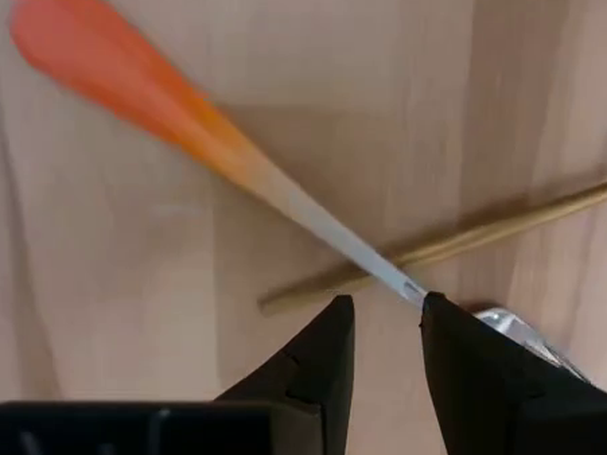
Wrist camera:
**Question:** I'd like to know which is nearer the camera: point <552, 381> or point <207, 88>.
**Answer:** point <552, 381>

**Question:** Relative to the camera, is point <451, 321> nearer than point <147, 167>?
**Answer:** yes

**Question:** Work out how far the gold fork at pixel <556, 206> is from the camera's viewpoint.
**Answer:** approximately 128 mm

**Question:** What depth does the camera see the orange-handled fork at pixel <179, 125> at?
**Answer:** approximately 109 mm

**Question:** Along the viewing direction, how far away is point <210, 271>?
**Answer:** approximately 125 mm

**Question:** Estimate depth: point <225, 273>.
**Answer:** approximately 126 mm

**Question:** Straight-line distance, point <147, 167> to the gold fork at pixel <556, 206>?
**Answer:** approximately 119 mm

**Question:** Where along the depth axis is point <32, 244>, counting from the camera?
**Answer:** approximately 119 mm

